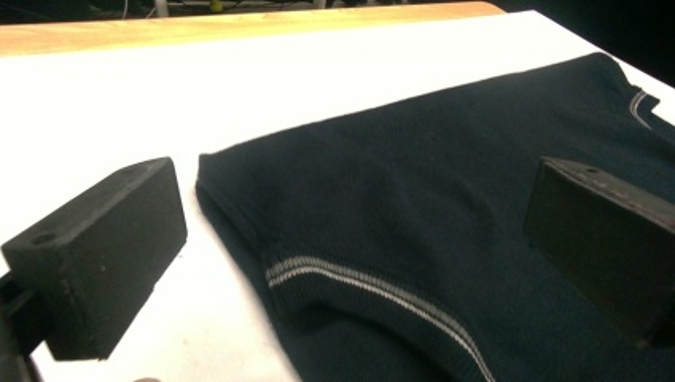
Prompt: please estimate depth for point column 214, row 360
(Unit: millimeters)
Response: 160 millimeters, roughly.

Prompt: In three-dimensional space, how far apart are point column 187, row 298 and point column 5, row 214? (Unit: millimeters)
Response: That's roughly 109 millimeters.

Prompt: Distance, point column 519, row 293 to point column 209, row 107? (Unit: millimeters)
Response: About 255 millimeters, straight-line.

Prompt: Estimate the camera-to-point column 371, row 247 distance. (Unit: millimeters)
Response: Roughly 200 millimeters from the viewpoint.

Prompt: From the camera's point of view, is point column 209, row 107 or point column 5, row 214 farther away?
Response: Point column 209, row 107, I'd say.

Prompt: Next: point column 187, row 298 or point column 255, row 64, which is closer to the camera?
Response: Should be point column 187, row 298.

